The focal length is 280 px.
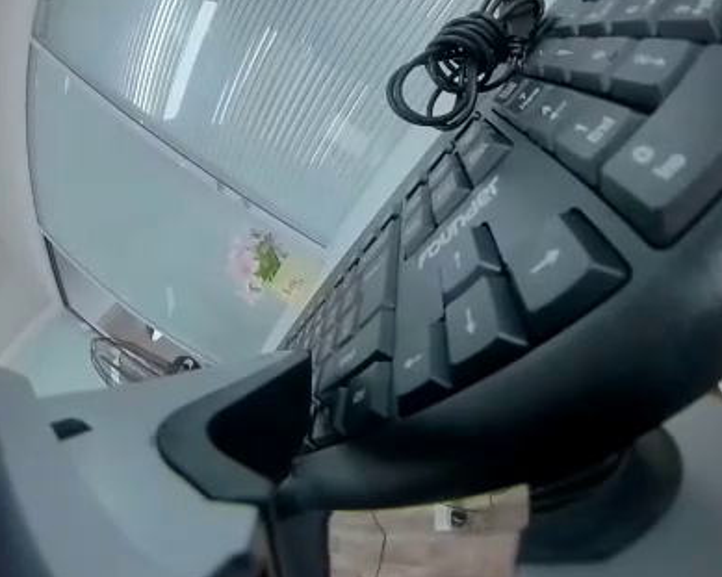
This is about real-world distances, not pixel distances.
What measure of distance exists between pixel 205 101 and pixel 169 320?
3.615 feet

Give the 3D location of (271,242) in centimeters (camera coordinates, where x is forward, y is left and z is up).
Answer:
(54.4, 17.6, 8.6)

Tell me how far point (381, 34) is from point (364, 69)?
0.276 ft

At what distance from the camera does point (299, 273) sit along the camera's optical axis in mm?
574

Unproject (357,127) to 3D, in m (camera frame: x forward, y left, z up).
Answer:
(0.577, 0.017, 0.367)

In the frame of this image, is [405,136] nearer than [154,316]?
Yes

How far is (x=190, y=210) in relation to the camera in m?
0.841

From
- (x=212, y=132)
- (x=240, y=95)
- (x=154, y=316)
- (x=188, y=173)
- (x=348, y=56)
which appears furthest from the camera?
(x=154, y=316)

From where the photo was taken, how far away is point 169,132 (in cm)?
67.8

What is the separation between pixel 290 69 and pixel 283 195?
1.082 feet

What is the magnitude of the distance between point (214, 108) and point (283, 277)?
494 mm

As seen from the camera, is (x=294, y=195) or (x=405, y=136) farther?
(x=294, y=195)

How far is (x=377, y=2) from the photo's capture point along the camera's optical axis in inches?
15.14

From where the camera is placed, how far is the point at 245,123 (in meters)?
0.623

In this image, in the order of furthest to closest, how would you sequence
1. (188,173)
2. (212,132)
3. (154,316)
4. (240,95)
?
1. (154,316)
2. (188,173)
3. (212,132)
4. (240,95)

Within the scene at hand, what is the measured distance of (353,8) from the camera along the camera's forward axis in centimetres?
40.1

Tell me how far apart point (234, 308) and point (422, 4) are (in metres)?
1.169

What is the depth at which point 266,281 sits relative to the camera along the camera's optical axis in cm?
54.0

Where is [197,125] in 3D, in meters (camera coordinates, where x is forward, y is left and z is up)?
(0.649, 0.468, 0.421)

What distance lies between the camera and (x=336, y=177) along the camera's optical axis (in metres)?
0.673

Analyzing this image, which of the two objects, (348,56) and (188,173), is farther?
(188,173)

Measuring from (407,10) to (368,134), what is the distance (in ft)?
0.943

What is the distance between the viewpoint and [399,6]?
38.1 centimetres
